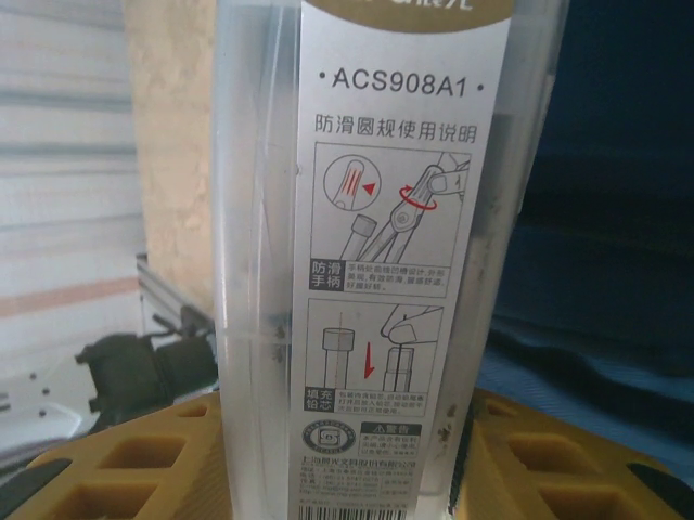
Work out how far point (262, 313) is from the printed white label near (378, 218). Report lengths in mm.
Answer:
~24mm
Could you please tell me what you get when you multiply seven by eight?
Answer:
Fifty-six
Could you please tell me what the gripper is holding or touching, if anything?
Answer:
A clear plastic case with a label
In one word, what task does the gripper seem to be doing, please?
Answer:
Grasping
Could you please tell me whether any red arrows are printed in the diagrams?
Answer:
Yes, there are red arrows printed in the diagrams.
